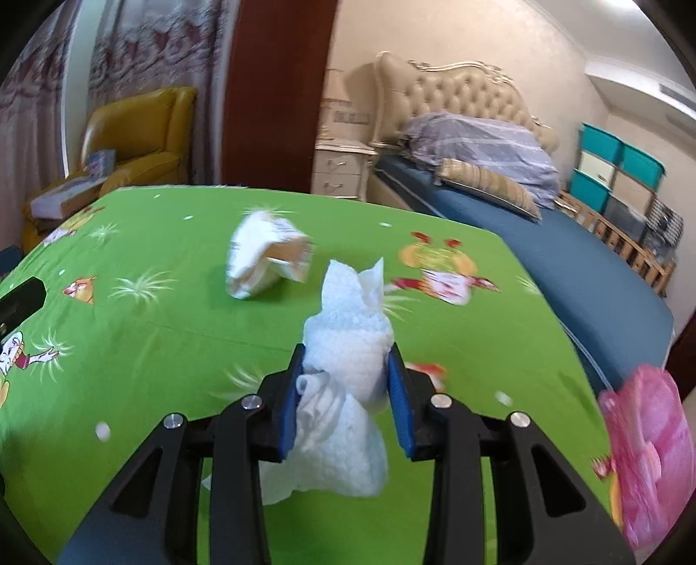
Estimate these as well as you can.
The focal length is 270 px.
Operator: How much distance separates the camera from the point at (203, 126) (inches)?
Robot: Somewhere near 50.8 in.
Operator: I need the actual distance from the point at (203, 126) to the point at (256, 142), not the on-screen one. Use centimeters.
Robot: Around 111.8 cm, point to point.
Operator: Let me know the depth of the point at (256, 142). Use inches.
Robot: I'd say 24.7 in.
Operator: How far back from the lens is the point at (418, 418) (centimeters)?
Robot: I'd estimate 7.0 cm.
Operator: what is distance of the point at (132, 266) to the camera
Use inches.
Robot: Around 8.8 in.
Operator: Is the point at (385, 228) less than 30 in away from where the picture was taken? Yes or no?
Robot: yes
